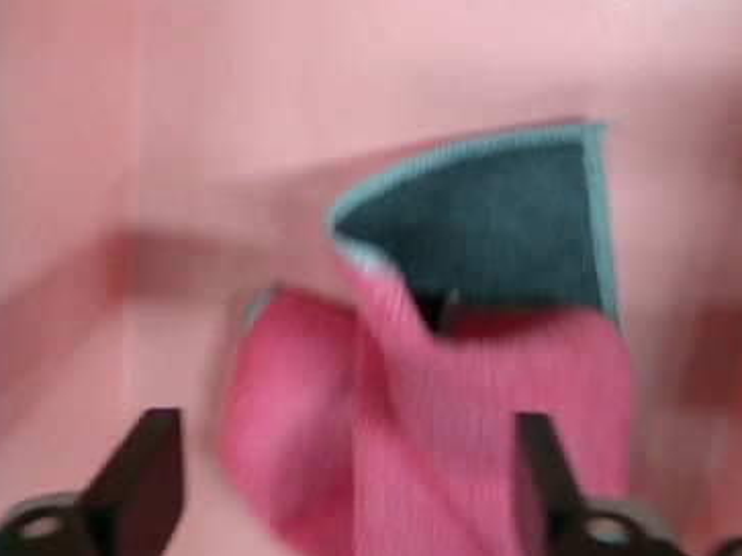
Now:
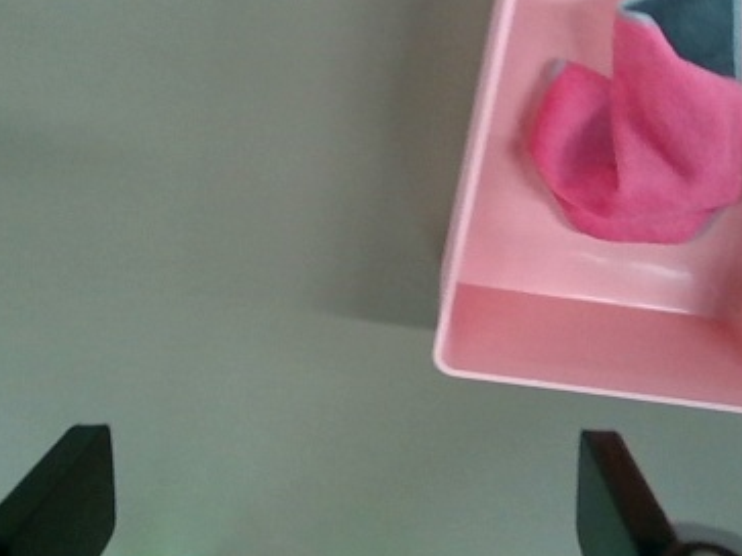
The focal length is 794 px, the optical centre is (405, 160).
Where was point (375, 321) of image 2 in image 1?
out of view
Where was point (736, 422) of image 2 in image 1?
out of view
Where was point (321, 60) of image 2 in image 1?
out of view
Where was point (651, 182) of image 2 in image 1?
out of view
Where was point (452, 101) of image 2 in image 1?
hidden
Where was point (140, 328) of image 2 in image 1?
out of view
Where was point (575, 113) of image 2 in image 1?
[289, 395]
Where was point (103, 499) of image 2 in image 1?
on the gripper
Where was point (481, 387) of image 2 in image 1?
out of view
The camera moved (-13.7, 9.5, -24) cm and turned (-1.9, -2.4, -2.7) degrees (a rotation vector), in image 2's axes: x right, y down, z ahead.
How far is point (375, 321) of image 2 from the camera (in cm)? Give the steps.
In image 1: out of view, so can't triangulate
Estimated depth ≈ 56.6 cm
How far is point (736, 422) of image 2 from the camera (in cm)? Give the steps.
In image 1: out of view, so can't triangulate
Estimated depth ≈ 59.9 cm
